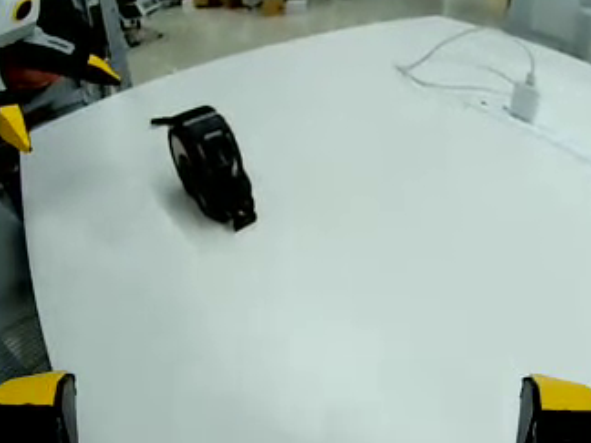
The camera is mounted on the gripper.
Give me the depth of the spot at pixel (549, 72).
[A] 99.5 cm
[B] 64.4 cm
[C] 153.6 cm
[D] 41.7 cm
B
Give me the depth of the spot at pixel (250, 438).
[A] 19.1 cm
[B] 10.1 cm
A
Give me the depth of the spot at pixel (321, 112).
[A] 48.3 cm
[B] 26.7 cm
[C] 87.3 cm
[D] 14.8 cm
A
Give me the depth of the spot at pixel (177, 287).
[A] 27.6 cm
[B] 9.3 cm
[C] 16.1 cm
A
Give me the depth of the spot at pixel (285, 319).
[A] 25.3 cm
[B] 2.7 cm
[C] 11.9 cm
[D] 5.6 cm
A
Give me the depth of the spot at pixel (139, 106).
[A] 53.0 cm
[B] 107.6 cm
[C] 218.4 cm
A
